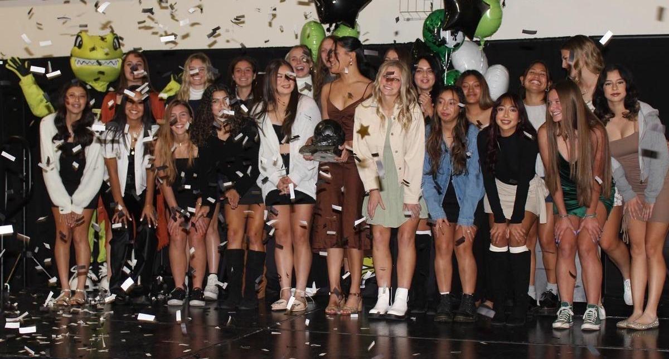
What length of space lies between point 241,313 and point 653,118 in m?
2.64

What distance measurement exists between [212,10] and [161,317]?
350cm

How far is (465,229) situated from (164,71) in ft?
11.9

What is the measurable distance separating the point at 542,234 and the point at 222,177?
206cm

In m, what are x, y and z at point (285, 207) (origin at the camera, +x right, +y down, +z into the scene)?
(-0.31, 0.17, 4.96)

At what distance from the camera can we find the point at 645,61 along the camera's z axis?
239 inches

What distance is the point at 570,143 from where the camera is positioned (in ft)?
14.3

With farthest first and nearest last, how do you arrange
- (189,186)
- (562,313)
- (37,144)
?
(37,144) → (189,186) → (562,313)

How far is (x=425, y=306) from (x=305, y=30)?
7.80 feet

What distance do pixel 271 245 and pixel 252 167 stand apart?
3.36 feet

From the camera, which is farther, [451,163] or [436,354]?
[451,163]

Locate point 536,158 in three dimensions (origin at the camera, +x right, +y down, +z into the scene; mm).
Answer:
(1213, -124, 4754)

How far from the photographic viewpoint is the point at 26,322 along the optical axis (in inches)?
179

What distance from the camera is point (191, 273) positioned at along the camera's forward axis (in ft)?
18.3

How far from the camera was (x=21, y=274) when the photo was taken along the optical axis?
6941 millimetres

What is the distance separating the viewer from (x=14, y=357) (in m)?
3.62

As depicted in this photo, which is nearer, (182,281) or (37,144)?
(182,281)

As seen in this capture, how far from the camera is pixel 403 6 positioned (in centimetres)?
679

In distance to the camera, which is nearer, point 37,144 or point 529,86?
point 529,86

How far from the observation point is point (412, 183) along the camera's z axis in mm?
4590

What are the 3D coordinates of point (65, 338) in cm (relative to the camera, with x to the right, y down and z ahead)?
(-138, 81, 405)

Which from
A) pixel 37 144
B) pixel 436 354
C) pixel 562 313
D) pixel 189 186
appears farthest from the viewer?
pixel 37 144

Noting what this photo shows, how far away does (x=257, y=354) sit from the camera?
11.9ft
